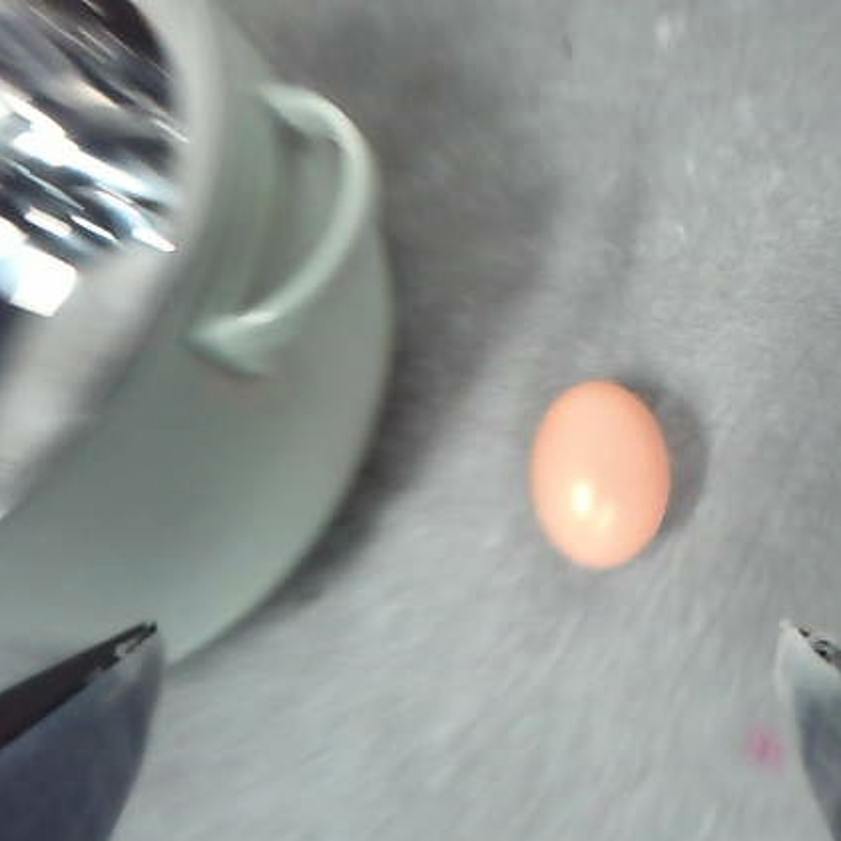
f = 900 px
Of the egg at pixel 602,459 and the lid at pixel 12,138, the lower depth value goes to the egg.
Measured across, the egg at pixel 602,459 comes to 4.3 cm.
